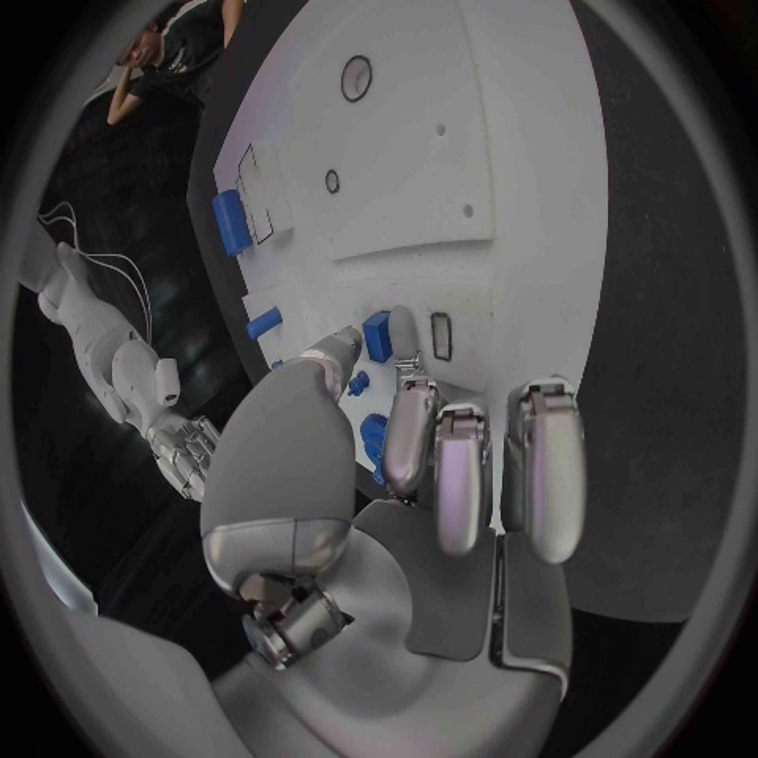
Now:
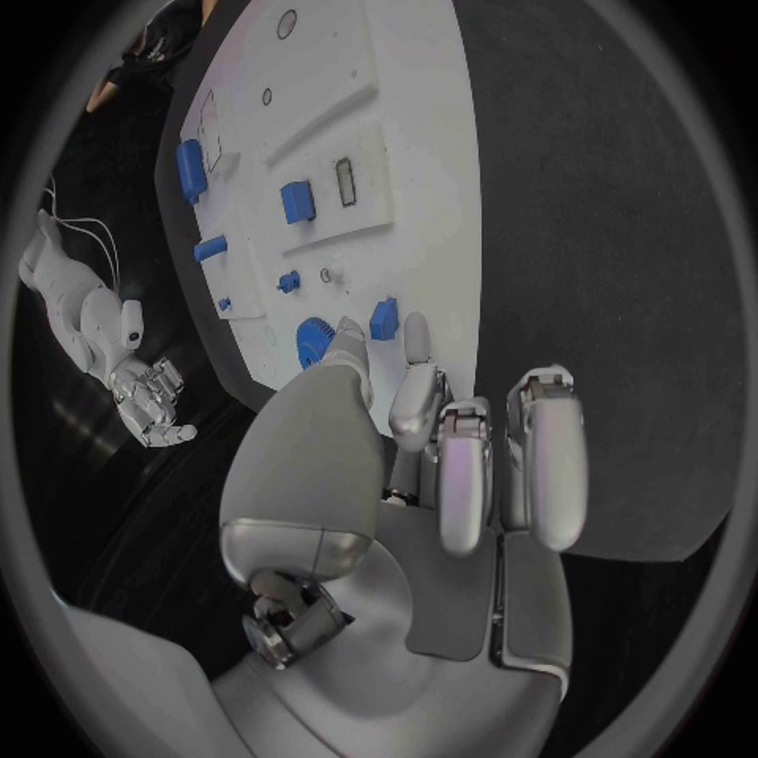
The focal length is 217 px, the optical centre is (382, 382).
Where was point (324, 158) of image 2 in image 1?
[416, 298]
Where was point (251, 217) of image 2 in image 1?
[312, 301]
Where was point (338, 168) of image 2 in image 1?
[434, 318]
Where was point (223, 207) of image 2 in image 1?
[274, 273]
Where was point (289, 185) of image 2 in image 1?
[376, 324]
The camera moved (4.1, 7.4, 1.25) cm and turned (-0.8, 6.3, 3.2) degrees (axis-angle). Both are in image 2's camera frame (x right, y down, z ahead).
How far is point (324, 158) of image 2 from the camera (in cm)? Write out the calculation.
Match in image 1: (416, 298)
Lens distortion: too large to triangulate
Estimated depth ≈ 10.6 cm
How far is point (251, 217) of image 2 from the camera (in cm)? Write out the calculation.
Match in image 1: (312, 301)
Lens distortion: too large to triangulate
Estimated depth ≈ 16.9 cm
